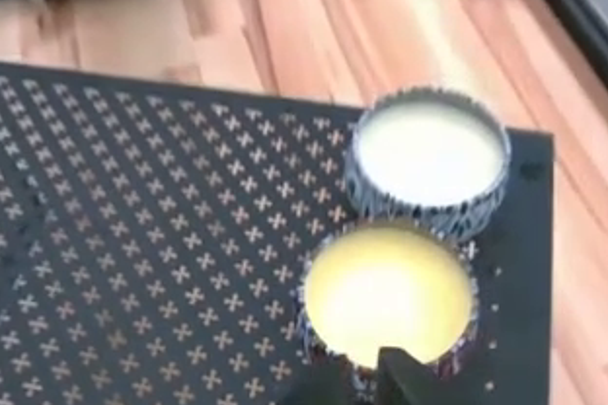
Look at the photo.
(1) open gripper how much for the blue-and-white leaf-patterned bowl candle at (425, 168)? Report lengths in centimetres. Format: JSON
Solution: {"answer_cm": 5.9}
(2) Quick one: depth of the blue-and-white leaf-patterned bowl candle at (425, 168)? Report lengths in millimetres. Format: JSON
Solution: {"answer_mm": 235}
